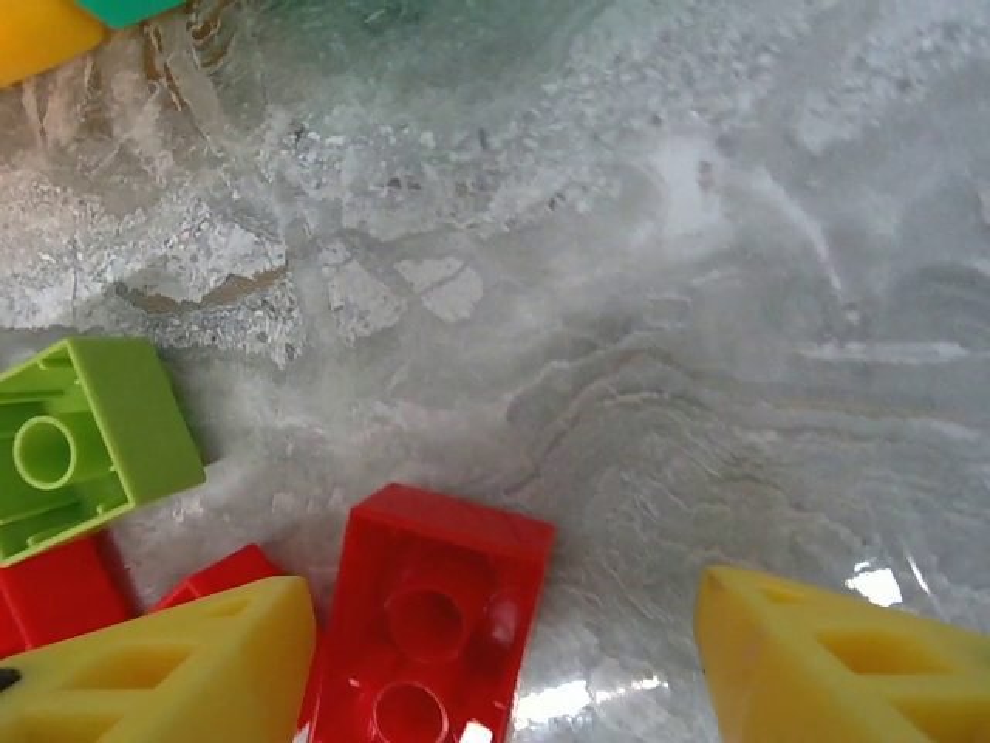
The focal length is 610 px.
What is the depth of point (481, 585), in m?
0.096
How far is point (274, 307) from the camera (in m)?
0.121
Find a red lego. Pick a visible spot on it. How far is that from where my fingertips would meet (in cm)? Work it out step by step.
Where the fingertips would meet: at (503, 601), depth ≈ 9.3 cm
Red lego: at (426, 621), depth ≈ 9.5 cm
Forward = object depth - fingertip depth = 9.5 - 9.3 = 0.2 cm
Right of the fingertips ≈ -1.2 cm
Down from the fingertips ≈ 0.4 cm
Total distance = √(forward² + right² + down²) = √(0.2² + (-1.2)² + 0.4²) = 1.3 cm
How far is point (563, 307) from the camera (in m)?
0.110
